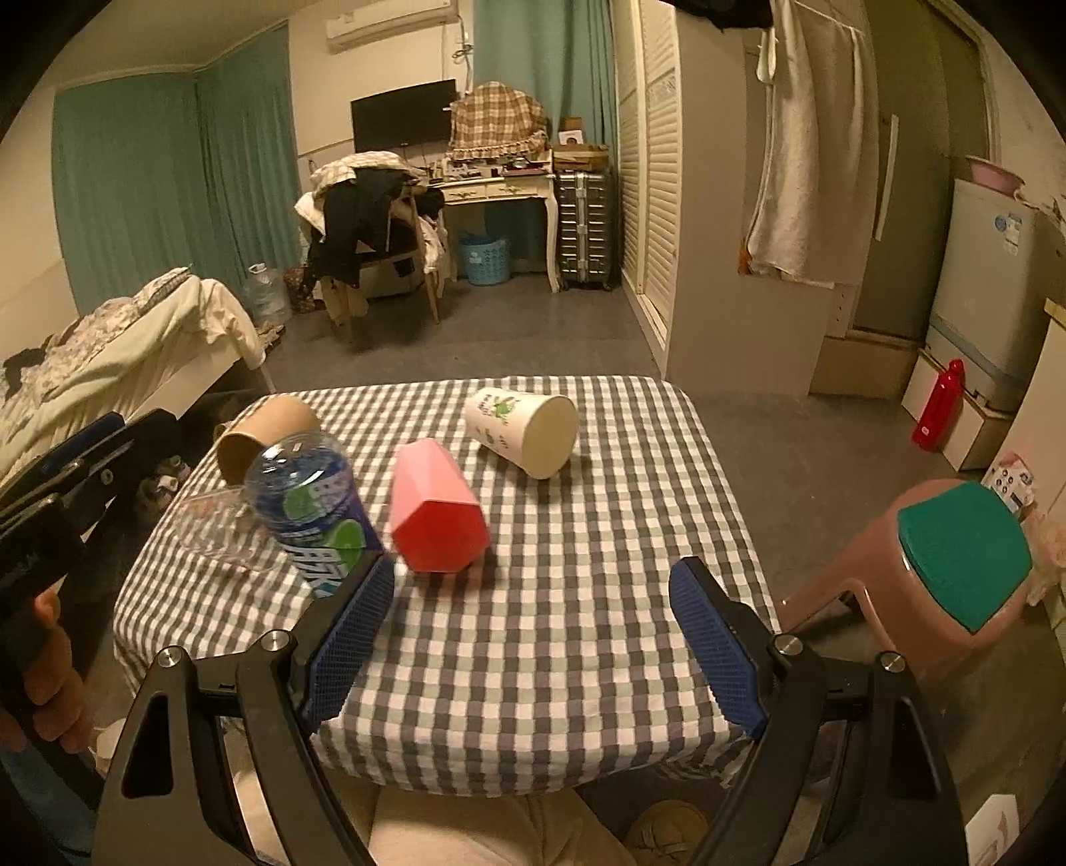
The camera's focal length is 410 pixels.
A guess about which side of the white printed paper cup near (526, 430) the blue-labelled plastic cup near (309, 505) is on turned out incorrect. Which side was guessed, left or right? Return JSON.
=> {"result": "right"}
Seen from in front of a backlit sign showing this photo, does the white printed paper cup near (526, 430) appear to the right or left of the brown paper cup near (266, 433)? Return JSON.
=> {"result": "right"}
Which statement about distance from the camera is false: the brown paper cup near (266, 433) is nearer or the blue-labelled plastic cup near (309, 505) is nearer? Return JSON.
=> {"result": "the brown paper cup is nearer"}
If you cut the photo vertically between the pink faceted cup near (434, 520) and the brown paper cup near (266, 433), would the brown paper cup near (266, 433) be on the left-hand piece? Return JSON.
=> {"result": "yes"}
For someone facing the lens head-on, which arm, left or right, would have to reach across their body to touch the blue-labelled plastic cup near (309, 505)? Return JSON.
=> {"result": "left"}
